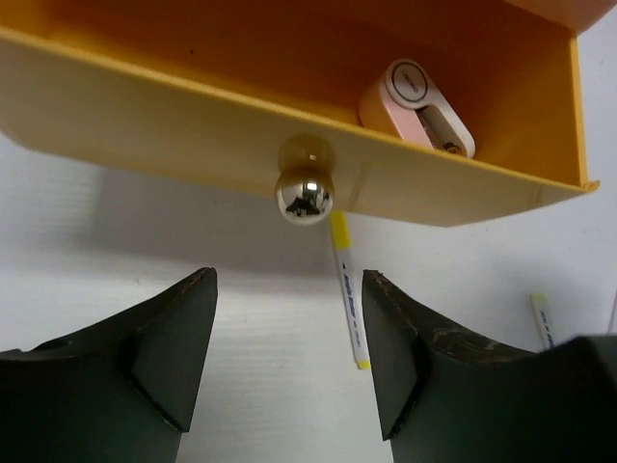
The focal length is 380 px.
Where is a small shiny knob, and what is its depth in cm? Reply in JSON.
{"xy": [305, 190], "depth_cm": 13.8}
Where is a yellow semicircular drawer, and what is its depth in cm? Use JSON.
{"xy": [191, 91], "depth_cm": 9.7}
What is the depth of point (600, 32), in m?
0.477
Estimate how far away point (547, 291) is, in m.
0.375
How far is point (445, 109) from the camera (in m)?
0.189
